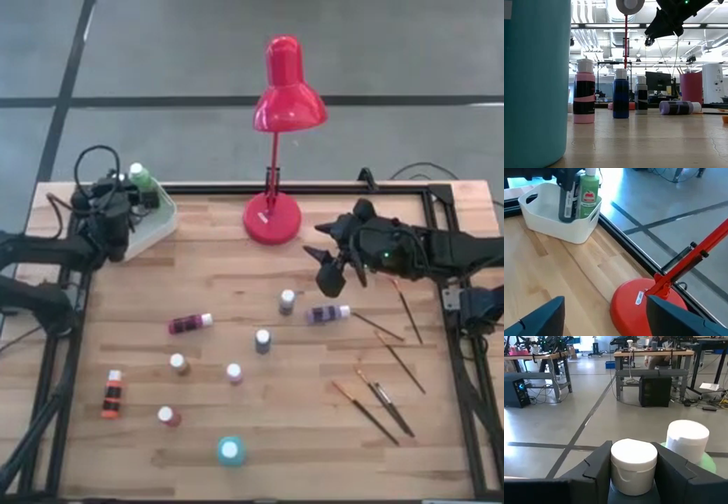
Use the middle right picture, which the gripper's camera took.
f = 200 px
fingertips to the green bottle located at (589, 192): 43.3 centimetres
